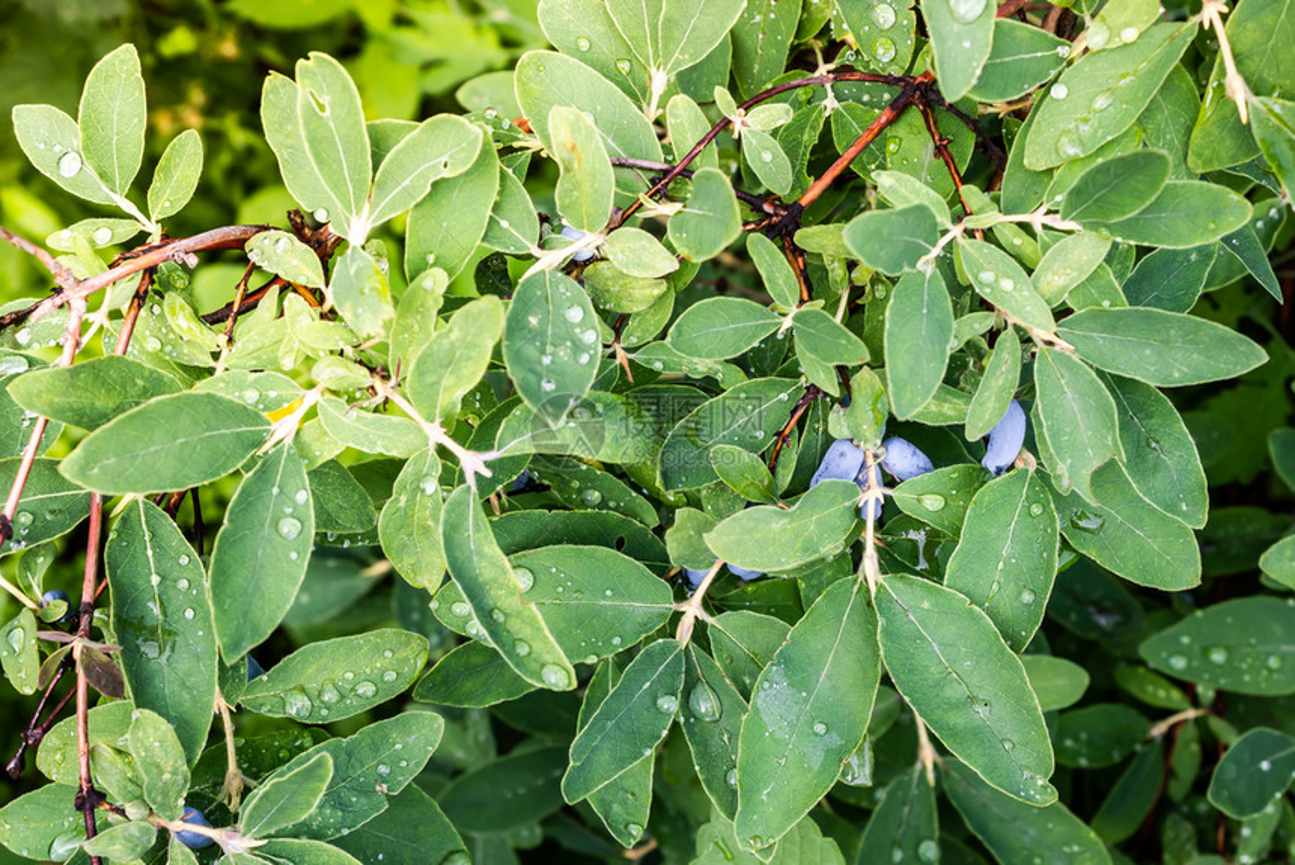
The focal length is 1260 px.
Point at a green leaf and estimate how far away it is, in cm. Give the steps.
Position in the image: (807, 713)
Endpoints: (753, 849), (828, 481)
Apparent size = √((828 − 753)² + (849 − 481)²) = 376 px
Physical size ≈ 7.5 cm
Depth = focal length × physical size ÷ apparent size = 1260 × 7.5 ÷ 376 = 25.1 cm
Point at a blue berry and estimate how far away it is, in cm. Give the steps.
Position in the image: (1006, 439)
Endpoints: (993, 470), (1020, 404)
Apparent size = √((1020 − 993)² + (470 − 404)²) = 71 px
Physical size ≈ 1.5 cm
Depth = focal length × physical size ÷ apparent size = 1260 × 1.5 ÷ 71 = 26.6 cm
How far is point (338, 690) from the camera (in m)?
0.283
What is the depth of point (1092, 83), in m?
0.251
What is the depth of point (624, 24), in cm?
27.3
